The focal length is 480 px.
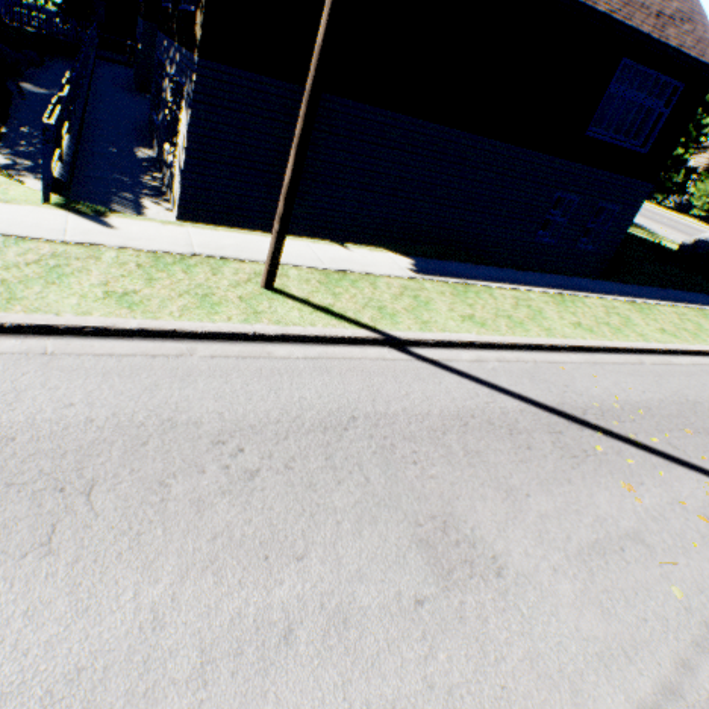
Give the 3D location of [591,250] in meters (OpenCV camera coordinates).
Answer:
(8.23, -3.71, 17.39)

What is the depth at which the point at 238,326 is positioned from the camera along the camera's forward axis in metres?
5.75

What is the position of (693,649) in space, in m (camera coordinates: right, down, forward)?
(2.55, 2.22, 4.08)

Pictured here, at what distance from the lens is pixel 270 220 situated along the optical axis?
1185 centimetres

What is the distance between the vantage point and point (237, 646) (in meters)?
2.97

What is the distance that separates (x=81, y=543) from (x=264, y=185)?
9714 millimetres

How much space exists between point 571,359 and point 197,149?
8611mm

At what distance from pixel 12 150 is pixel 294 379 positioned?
11.7m

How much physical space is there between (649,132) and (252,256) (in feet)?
51.8

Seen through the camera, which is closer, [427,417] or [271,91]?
[427,417]

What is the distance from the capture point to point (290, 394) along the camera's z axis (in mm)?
5147

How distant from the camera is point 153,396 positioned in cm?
448

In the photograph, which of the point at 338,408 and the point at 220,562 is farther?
the point at 338,408

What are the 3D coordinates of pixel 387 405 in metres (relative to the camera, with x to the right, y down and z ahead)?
(0.34, 0.55, 5.54)

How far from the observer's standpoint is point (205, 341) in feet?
18.0

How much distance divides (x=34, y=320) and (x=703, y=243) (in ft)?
82.4

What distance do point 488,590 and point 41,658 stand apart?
9.76ft

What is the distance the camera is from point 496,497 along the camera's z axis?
481 cm

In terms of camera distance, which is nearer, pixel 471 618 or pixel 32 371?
pixel 471 618

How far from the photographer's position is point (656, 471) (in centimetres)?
611

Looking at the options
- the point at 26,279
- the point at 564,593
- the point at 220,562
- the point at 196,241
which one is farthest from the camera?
the point at 196,241

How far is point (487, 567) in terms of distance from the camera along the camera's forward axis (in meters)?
4.08

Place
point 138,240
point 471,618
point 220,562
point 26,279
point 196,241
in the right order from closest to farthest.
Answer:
point 220,562 < point 471,618 < point 26,279 < point 138,240 < point 196,241
